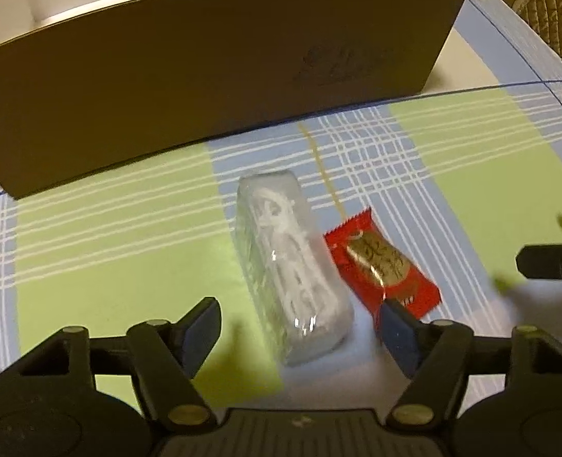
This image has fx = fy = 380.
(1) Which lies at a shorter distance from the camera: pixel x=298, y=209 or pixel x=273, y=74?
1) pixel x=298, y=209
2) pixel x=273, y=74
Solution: 1) pixel x=298, y=209
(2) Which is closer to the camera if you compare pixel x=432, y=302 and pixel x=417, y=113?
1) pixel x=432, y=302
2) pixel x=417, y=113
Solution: 1) pixel x=432, y=302
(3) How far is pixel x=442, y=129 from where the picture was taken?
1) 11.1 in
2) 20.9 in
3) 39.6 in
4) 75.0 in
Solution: 1) 11.1 in
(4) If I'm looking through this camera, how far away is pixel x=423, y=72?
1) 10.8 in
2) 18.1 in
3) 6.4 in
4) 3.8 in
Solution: 1) 10.8 in
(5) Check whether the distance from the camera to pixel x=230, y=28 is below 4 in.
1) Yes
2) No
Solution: 2) No
